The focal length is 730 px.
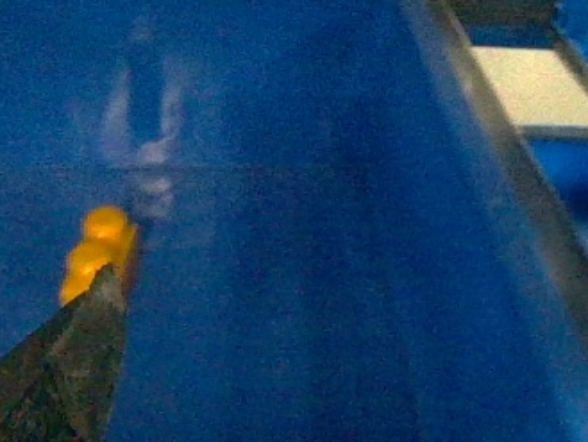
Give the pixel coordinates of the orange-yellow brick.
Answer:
[99,253]

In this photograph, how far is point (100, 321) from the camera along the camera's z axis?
9.9 centimetres

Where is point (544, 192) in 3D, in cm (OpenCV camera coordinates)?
(19.9, -2.2, 56.4)

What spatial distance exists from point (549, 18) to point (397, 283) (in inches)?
25.35

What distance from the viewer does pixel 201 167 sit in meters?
0.611

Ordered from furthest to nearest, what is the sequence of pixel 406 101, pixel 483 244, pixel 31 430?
1. pixel 406 101
2. pixel 483 244
3. pixel 31 430

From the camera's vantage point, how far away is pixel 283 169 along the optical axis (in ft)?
2.019

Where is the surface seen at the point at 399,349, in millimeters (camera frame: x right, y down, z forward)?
(70, 85, 484)

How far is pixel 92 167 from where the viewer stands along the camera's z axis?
605 millimetres

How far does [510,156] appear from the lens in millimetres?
608

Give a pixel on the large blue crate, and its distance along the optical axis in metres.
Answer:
(551,391), 0.259 metres

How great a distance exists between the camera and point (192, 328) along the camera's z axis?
49.7 cm

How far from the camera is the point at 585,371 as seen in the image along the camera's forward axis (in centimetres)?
26.6

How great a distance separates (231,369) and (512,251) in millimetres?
227

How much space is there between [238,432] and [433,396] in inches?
4.60

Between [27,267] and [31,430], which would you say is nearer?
[31,430]

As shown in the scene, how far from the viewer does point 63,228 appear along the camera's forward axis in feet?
1.835

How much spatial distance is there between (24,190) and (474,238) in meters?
0.385
